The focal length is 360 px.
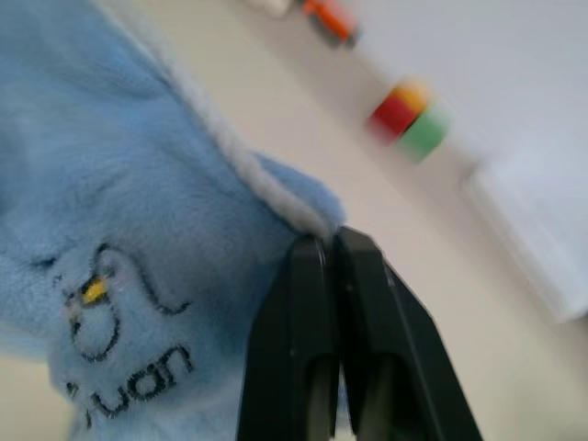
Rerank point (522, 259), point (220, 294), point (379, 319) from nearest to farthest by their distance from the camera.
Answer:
1. point (379, 319)
2. point (220, 294)
3. point (522, 259)

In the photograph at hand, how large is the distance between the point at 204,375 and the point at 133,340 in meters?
0.021

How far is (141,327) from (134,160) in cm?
4.7

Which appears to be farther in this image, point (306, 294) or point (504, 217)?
point (504, 217)

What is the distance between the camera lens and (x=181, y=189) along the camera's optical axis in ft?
0.329

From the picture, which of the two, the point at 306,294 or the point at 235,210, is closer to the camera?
the point at 306,294

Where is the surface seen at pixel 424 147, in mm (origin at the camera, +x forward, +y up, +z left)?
(431, 87, -160)

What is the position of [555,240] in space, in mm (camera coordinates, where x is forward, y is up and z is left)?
(445, -25, -330)

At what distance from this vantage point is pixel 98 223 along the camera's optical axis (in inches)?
4.05

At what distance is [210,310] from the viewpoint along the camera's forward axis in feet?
0.306

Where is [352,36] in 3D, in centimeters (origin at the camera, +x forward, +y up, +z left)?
(53.9, 27.5, -9.4)

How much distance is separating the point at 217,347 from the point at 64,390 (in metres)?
0.046

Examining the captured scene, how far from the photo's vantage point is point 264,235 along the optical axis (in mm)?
96

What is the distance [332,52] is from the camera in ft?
1.651

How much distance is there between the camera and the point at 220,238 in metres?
0.096

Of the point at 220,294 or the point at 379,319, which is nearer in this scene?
the point at 379,319

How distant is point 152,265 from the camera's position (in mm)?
97

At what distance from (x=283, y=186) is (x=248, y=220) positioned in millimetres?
13

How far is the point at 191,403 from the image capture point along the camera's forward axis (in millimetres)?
93

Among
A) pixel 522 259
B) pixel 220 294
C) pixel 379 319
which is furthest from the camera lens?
pixel 522 259

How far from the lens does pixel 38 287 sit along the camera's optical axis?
0.105 meters
